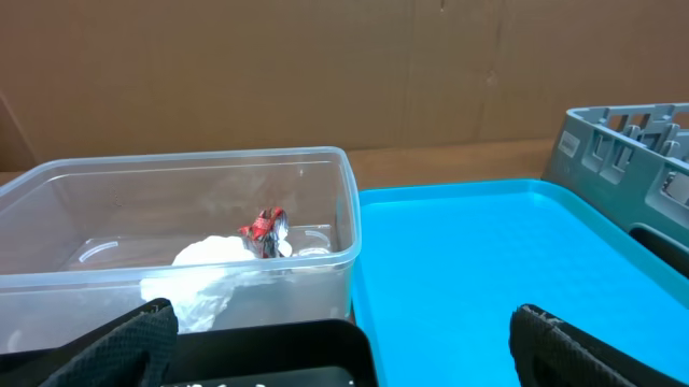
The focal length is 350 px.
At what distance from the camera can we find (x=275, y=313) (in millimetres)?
250

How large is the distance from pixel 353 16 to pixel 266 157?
28.3cm

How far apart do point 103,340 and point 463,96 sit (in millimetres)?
617

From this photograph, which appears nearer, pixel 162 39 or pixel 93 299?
pixel 93 299

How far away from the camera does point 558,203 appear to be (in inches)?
17.71

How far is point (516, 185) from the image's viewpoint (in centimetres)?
47.4

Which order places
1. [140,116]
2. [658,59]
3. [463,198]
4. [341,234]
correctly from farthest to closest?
[658,59], [140,116], [463,198], [341,234]

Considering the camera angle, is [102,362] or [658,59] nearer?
[102,362]

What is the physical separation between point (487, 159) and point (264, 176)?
0.38m

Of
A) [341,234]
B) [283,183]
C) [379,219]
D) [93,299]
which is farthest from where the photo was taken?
[379,219]

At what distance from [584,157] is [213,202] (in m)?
0.46

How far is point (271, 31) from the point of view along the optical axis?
20.28 inches

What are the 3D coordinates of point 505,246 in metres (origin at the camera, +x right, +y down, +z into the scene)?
(0.173, 0.057, 0.379)

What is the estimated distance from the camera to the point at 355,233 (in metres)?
0.24

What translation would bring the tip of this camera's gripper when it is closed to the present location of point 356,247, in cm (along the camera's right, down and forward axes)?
(0.8, 0.1, 13.5)

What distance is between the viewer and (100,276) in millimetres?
213

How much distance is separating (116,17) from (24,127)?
0.25 m

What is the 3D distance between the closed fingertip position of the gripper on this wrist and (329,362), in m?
0.18

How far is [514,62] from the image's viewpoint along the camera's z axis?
22.72 inches

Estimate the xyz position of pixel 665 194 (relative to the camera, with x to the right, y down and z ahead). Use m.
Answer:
(0.314, -0.001, 0.340)

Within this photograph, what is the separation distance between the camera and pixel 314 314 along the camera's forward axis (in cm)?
25.6

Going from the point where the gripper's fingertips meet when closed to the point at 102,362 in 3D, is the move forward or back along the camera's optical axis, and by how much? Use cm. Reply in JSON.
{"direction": "back", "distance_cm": 2.8}

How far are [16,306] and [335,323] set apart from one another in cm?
20.7

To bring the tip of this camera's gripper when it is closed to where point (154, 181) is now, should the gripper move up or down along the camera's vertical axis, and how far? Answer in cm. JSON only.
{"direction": "up", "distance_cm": 4.8}

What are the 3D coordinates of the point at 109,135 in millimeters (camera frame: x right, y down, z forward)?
(-395, -98, 577)

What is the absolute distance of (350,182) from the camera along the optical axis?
309 millimetres

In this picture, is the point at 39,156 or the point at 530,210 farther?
the point at 39,156
